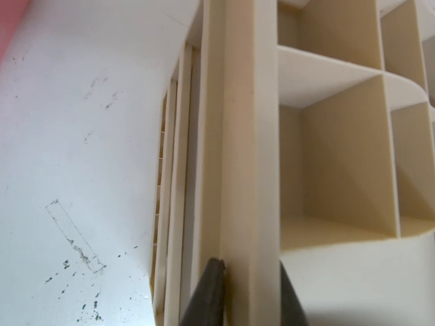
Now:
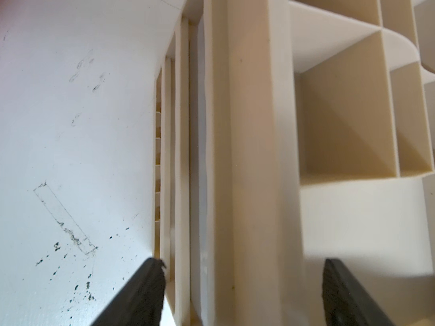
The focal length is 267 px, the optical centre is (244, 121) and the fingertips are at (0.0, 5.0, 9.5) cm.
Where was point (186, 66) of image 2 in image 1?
[188, 92]
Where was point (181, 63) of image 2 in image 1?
[182, 89]
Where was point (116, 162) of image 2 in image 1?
[125, 180]
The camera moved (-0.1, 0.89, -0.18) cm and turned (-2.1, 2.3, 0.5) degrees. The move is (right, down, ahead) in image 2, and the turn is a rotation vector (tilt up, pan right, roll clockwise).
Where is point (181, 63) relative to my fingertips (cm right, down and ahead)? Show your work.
Match in image 1: (182, 89)
Lens distortion: small, but non-square pixels can throw off triangulation
Estimated depth ≈ 17.3 cm
Right of the camera ≈ -4.1 cm
Down from the camera ≈ -3.6 cm
From the fingertips = (right, down, depth) − fingertips = (-4.1, -3.6, 17.3) − (0.0, 5.0, 9.5) = (-4.1, -8.6, 7.8) cm
Would the fingertips close on that exact spot? no
